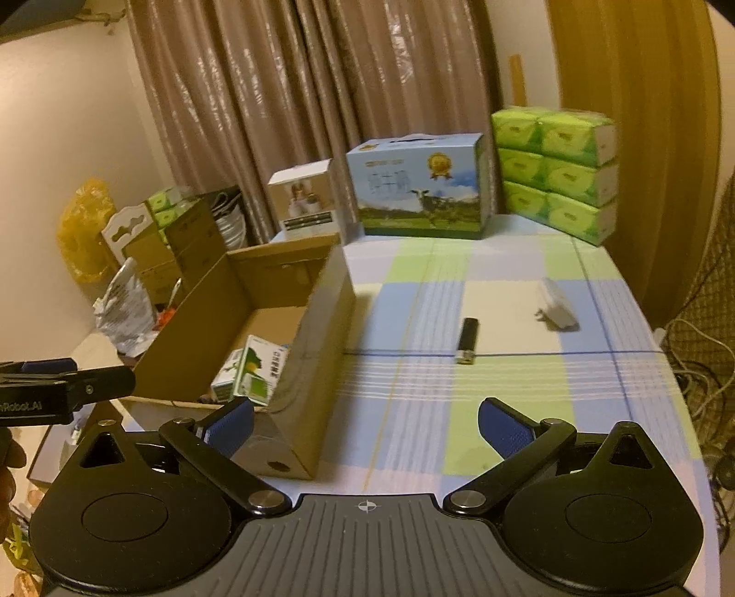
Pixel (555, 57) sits 19.1 in from the camera.
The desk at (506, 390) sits 15.3 in from the camera.
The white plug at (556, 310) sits 16.1 in from the camera.
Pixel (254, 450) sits 12.4 in from the camera.
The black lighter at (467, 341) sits 18.0 in from the camera.
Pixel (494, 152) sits 28.9 in from the camera.
